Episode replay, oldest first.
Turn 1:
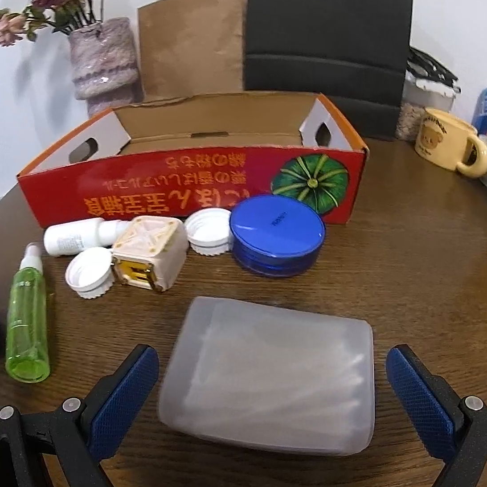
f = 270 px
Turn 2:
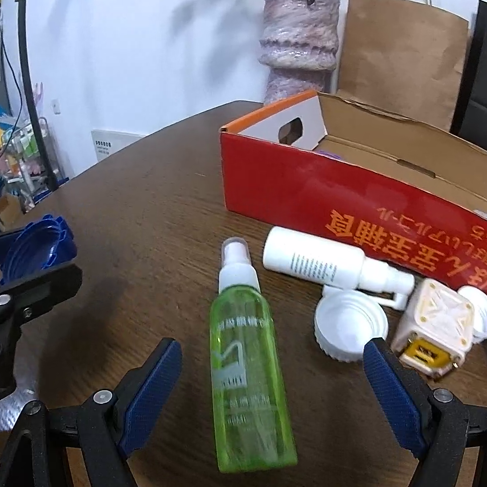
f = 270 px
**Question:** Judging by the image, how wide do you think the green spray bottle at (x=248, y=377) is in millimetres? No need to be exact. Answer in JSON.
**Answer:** {"estimate_mm": 29}

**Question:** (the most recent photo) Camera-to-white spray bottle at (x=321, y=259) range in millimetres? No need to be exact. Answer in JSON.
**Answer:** {"estimate_mm": 157}

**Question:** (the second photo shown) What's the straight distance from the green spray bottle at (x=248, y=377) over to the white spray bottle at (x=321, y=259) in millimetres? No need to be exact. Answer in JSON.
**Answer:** {"estimate_mm": 83}

